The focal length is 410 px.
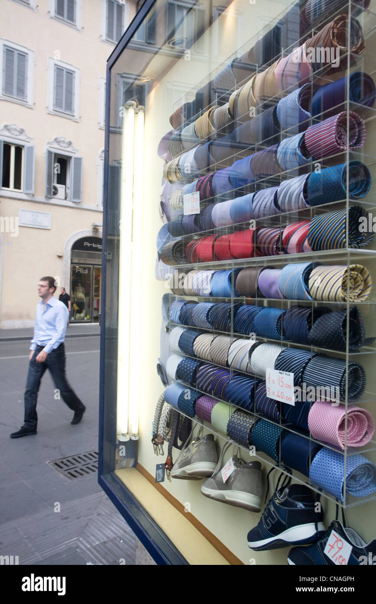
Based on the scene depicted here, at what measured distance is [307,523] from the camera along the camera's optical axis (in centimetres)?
114

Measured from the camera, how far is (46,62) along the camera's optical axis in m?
10.9

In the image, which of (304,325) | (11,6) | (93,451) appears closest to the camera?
(304,325)

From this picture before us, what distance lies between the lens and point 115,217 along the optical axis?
2352 millimetres

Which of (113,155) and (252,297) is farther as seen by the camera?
(113,155)

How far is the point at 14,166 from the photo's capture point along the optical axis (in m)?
11.3

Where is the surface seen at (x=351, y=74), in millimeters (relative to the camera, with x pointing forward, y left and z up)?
(1033, -406, 567)

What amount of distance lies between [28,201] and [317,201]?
11605mm

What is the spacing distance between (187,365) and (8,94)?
1144 centimetres

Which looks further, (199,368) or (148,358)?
(148,358)

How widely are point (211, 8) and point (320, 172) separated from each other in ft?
3.80

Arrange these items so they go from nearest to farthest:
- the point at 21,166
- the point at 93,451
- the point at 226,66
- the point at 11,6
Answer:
the point at 226,66 → the point at 93,451 → the point at 11,6 → the point at 21,166

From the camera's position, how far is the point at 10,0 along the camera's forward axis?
9.04m

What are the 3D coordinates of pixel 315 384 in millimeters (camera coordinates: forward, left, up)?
(1040, -321, -206)

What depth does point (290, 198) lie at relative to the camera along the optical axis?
1173mm

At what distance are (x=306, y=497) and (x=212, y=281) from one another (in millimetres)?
771

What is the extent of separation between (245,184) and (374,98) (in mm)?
482

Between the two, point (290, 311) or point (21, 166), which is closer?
point (290, 311)

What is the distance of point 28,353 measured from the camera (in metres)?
7.96

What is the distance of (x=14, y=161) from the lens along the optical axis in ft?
36.7

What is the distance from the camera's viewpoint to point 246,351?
1.37m

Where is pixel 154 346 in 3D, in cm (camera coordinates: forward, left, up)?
(234, 19, -25)

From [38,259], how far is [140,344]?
394 inches
